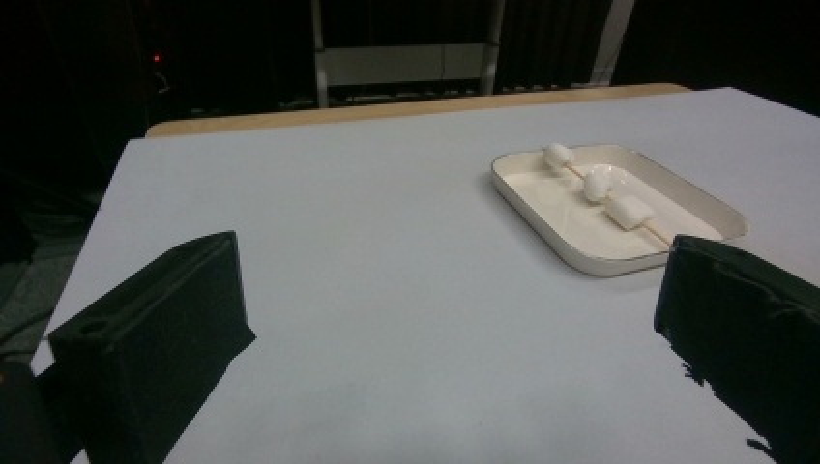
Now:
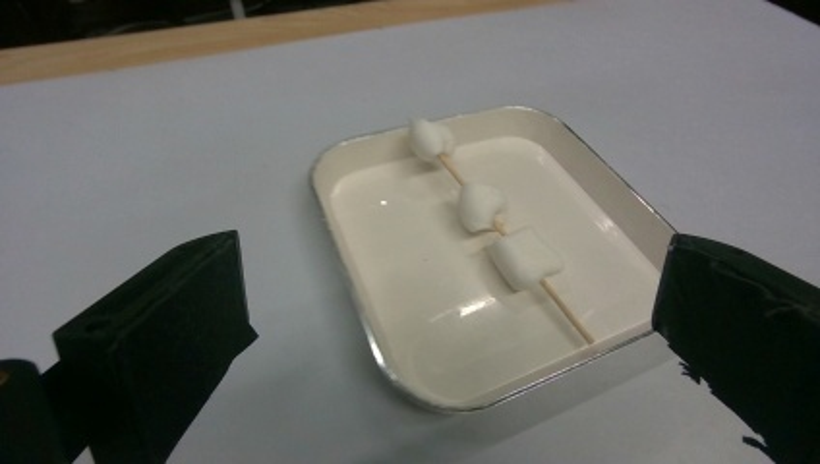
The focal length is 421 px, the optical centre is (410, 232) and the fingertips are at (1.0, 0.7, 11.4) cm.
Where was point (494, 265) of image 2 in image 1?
[610, 218]
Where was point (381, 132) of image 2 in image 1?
[528, 152]
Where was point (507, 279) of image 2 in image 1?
[621, 223]
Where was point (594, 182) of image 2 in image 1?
[667, 184]
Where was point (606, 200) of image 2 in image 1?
[677, 193]
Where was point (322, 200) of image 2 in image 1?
[503, 178]
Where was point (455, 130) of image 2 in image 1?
[571, 154]
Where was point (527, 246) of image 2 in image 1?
[632, 202]
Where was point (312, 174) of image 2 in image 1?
[492, 167]
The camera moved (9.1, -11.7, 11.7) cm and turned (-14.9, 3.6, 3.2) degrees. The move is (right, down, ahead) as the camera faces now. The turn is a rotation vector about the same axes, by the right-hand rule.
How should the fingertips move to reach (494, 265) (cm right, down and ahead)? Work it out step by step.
In image 1: (610, 218)
Lens distortion: small
Without the rotation = (610, 218) rotated by (14.9, -3.6, -3.2) degrees = (583, 96)
Parallax in y = 96 − 265 = -169 px
Pixels from centre = 96 − 232 = -136 px
Depth = (focal length × move down − pixels from centre × move ahead) / parallax = (421 × (-11.7) − (-136) × 11.7) / (-169) = (-4925.7 − (-1591.2)) / (-169) = -3334.5 / (-169) = 19.7 cm
Right of the camera = (x − centre x) × depth / focal length = (494 − 410) × 19.7 / 421 = 3.9 cm
Down from the camera = (y − centre y) × depth / focal length = (265 − 232) × 19.7 / 421 = 1.5 cm
Offset = (right, down, depth) − fingertips = (3.9, 1.5, 19.7) − (1.0, 0.7, 11.4) = (2.9, 0.8, 8.3) cm
Between the fingers? no
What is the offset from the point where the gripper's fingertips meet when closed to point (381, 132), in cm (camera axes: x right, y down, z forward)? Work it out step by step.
In image 1: (528, 152)
Lens distortion: small
Without the rotation = (528, 152) rotated by (14.9, -3.6, -3.2) degrees = (501, 26)
Parallax in x = 501 − 381 = 120 px
Pixels from centre = 501 − 410 = 91 px
Depth = (focal length × move right − pixels from centre × move ahead) / parallax = (421 × 9.1 − 91 × 11.7) / 120 = (3831.1 − 1064.7) / 120 = 2766.4 / 120 = 23.1 cm
Right of the camera = (x − centre x) × depth / focal length = (381 − 410) × 23.1 / 421 = -1.6 cm
Down from the camera = (y − centre y) × depth / focal length = (132 − 232) × 23.1 / 421 = -5.5 cm
Offset = (right, down, depth) − fingertips = (-1.6, -5.5, 23.1) − (1.0, 0.7, 11.4) = (-2.6, -6.2, 11.7) cm
Between the fingers? no
